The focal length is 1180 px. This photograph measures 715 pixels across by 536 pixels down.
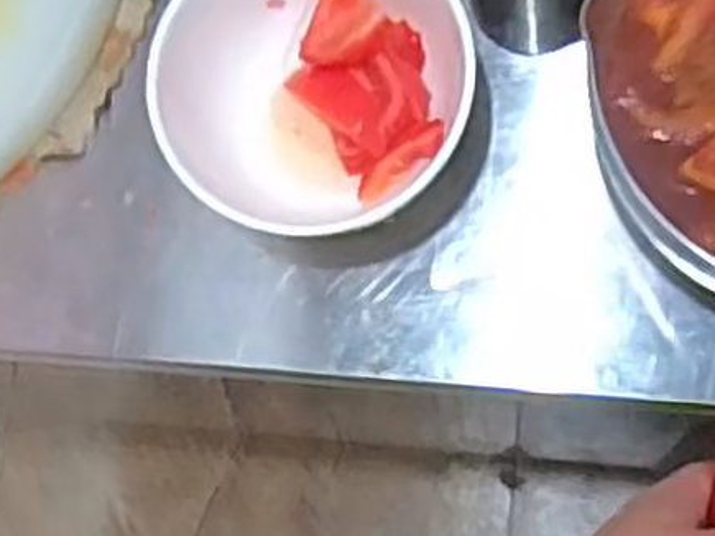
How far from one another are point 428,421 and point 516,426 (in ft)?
0.344

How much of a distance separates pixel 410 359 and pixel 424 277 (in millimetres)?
38

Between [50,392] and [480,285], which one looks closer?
[480,285]

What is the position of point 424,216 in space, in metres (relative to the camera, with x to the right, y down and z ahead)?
(0.031, -0.024, 0.551)

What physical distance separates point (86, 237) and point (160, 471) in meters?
0.850

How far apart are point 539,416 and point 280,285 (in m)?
0.819

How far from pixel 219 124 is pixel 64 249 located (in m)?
0.107

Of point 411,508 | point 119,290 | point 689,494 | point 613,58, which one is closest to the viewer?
point 689,494

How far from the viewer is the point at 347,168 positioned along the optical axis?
0.543 metres

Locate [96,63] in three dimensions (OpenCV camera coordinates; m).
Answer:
(-0.126, -0.099, 0.597)

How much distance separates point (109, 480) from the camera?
139.9 cm

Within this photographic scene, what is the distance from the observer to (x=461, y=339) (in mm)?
543

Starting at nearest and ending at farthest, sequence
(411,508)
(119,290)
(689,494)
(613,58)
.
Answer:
(689,494)
(613,58)
(119,290)
(411,508)

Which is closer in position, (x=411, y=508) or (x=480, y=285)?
(x=480, y=285)

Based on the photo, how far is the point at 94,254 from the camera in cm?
57.7

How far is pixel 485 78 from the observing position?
0.553 m

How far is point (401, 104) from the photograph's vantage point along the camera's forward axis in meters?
0.520

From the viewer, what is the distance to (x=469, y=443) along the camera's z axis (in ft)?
4.402

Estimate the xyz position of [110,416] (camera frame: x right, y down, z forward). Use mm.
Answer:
(-289, 176, 1405)

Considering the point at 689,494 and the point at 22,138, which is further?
the point at 22,138

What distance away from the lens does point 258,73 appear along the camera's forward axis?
0.551 m

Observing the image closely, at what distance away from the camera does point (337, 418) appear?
1.388m

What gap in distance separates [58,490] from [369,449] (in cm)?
37.2
